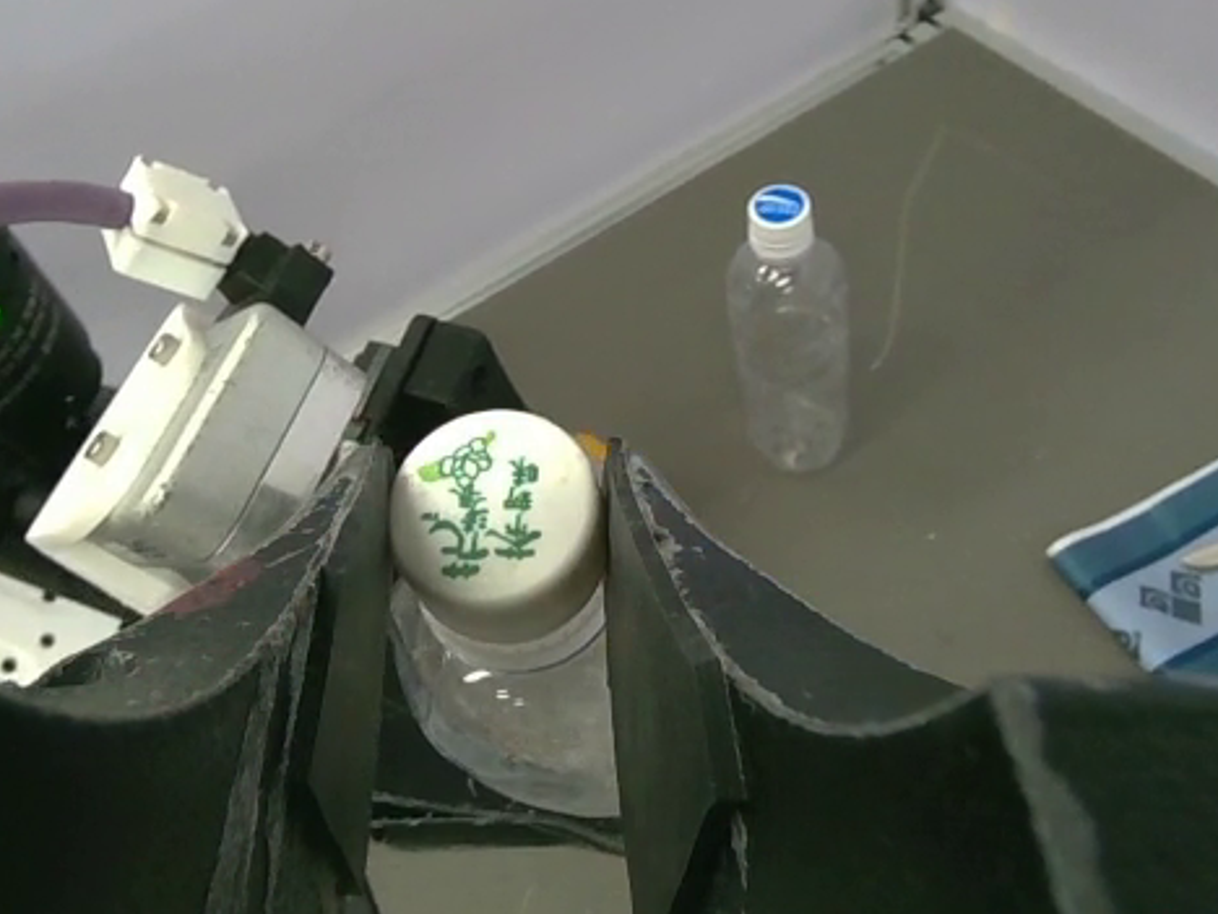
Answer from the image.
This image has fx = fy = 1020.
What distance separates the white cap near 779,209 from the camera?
49.8 cm
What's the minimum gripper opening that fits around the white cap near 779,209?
3.1 cm
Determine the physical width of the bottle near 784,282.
6.2 cm
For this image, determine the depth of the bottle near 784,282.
52.3 cm
